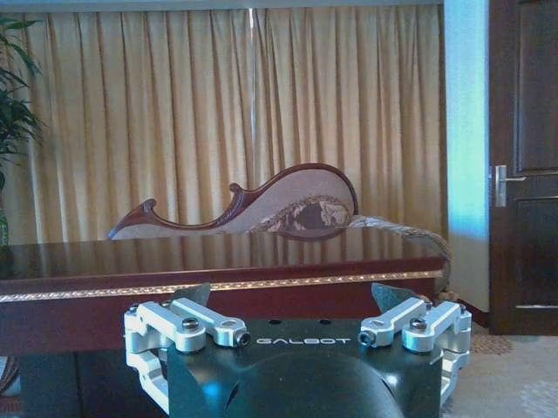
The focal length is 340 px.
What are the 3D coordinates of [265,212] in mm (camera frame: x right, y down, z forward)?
(-62, 10, 2197)

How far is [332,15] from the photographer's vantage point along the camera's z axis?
2.751 m

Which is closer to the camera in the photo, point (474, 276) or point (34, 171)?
point (474, 276)

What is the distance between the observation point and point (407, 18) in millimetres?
2788

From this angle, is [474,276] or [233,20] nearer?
[474,276]

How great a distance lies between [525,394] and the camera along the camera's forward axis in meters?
1.458

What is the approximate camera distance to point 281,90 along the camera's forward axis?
276.4 cm

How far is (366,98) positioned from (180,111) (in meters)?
1.515

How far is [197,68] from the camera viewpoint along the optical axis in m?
2.694

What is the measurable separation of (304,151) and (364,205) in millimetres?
674

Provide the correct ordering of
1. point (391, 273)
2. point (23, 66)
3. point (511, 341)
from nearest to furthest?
point (391, 273)
point (511, 341)
point (23, 66)

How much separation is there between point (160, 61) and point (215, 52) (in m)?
0.437

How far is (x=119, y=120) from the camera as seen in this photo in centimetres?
268.7

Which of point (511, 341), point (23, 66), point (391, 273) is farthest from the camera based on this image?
point (23, 66)

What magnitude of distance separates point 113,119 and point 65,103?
386 mm

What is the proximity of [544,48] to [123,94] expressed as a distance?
279.0 cm

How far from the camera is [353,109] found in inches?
110.48

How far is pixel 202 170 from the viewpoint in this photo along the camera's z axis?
2.756 m

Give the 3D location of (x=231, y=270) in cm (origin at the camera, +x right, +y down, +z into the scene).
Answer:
(-8.4, 11.4, 65.9)

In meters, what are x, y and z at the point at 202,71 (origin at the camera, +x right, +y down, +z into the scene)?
(-0.576, -1.110, 2.699)

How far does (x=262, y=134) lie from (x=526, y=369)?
2204 millimetres

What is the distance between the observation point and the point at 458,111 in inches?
89.93
